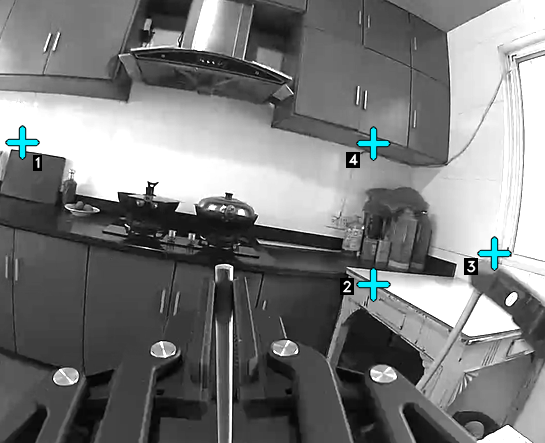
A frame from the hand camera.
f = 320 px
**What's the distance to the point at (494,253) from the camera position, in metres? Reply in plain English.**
Relative to the camera, the point at (494,253) sits at a depth of 1.38 m.

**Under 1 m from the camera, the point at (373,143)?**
nope

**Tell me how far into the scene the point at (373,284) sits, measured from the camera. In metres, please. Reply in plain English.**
The point at (373,284) sits 1.18 m from the camera.

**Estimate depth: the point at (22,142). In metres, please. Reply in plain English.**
The depth of the point at (22,142) is 1.45 m.

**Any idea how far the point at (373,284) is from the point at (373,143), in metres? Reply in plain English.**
The distance from the point at (373,284) to the point at (373,143) is 0.93 m.

